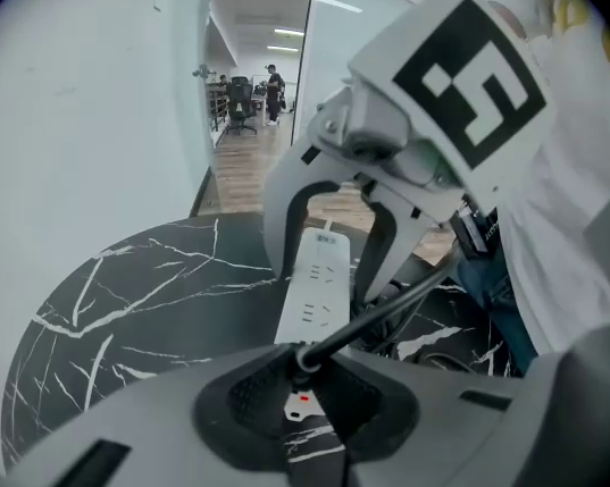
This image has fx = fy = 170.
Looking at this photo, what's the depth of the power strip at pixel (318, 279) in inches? Roughly 5.7 inches.
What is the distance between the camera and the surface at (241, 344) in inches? Roughly 4.8 inches.
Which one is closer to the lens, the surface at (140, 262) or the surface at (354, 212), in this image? That would be the surface at (140, 262).
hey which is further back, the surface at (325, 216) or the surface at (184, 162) That's the surface at (325, 216).
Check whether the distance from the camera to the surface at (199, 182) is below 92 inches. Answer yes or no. Yes.
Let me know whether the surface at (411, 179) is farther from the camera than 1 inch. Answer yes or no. Yes.
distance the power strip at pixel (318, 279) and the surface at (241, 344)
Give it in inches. About 3.4 inches apart.
